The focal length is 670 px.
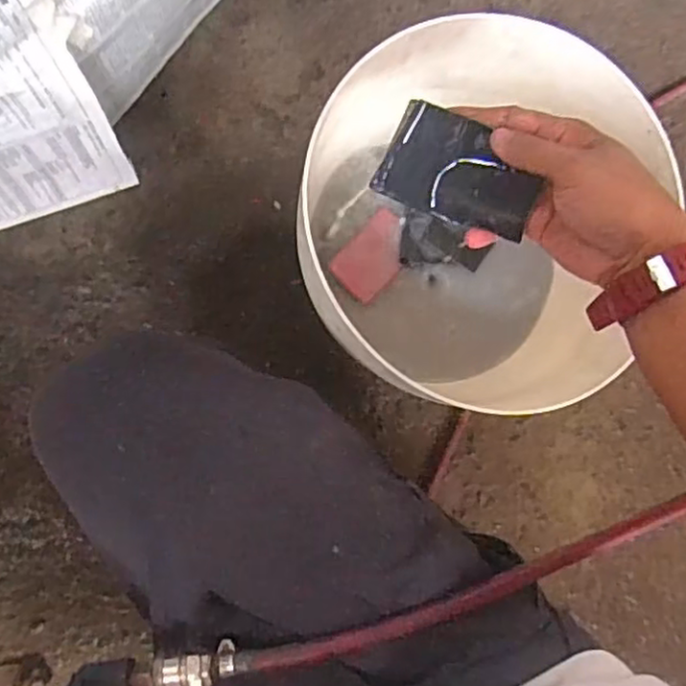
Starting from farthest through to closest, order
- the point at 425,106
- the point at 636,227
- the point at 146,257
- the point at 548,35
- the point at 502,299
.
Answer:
the point at 146,257, the point at 502,299, the point at 548,35, the point at 425,106, the point at 636,227

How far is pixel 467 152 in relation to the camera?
45.8 centimetres

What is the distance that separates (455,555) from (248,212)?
50.4 cm

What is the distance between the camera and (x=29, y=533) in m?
0.745

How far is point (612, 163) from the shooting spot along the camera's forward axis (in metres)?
0.407

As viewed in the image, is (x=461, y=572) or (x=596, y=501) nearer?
(x=461, y=572)

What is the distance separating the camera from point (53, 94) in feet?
1.631

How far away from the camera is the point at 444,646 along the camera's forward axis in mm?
423

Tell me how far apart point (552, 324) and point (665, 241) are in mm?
306

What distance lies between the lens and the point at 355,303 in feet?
2.287

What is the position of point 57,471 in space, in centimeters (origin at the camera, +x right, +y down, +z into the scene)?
(-20.0, 9.0, 47.2)

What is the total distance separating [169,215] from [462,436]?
1.441ft

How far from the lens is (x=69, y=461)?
46.4 cm

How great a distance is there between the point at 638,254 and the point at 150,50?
45.0 centimetres

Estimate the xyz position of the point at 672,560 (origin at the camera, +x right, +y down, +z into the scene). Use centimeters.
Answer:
(40.2, 26.6, 82.8)

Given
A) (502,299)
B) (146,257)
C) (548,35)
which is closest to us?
(548,35)

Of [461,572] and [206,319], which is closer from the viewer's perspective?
[461,572]

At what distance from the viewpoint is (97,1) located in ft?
1.606

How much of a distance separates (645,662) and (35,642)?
0.711 meters

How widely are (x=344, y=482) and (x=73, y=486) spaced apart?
0.616ft

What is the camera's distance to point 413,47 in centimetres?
55.9

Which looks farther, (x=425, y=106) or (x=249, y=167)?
(x=249, y=167)

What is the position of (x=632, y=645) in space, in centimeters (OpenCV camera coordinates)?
(35.1, 36.6, 82.2)
